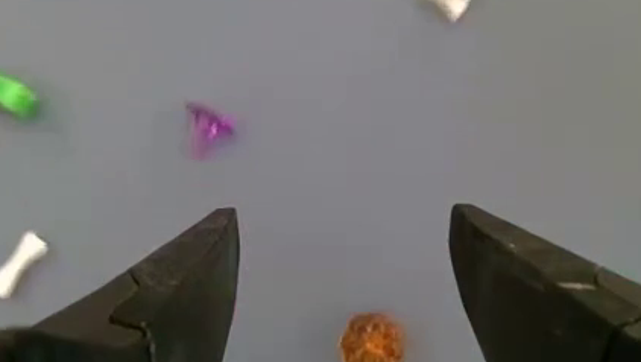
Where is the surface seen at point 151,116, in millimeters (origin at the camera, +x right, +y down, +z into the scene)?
(-74, -28, 212)

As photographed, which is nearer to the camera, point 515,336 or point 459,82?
point 515,336

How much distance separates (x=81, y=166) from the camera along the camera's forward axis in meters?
0.204

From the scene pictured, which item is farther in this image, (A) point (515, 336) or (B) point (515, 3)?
(B) point (515, 3)

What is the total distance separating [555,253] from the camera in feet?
0.271

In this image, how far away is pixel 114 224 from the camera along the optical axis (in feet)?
0.652

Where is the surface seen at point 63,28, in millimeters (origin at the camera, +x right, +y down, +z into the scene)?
(-120, -71, 221)

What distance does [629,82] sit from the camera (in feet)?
0.743

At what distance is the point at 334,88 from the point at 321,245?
0.069 meters

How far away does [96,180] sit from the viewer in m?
0.203

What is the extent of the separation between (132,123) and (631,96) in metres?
0.221

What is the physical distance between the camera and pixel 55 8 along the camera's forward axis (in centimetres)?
22.4

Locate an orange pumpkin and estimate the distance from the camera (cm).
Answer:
(372, 346), 18.3 cm

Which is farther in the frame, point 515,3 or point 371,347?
point 515,3

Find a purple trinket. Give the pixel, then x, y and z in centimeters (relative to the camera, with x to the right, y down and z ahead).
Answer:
(208,128), at (-4.8, -2.2, 20.8)

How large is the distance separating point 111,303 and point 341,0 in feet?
0.651

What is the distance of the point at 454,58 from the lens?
0.741ft

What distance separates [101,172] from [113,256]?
0.036 meters

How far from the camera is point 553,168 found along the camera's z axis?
21.4cm
